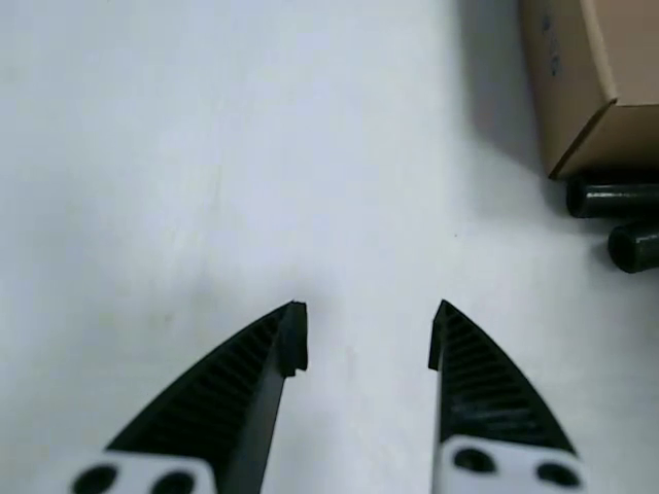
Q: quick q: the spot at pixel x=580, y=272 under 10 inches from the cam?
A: Yep.
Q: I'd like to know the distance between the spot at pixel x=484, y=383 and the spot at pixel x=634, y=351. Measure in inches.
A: 4.4 inches.
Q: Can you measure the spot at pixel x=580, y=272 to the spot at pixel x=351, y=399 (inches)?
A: 4.0 inches.
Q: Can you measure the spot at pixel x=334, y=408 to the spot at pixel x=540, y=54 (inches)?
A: 6.9 inches.
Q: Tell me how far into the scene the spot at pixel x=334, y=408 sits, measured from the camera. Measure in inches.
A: 6.7 inches.
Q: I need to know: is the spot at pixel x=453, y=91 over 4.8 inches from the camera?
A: Yep.
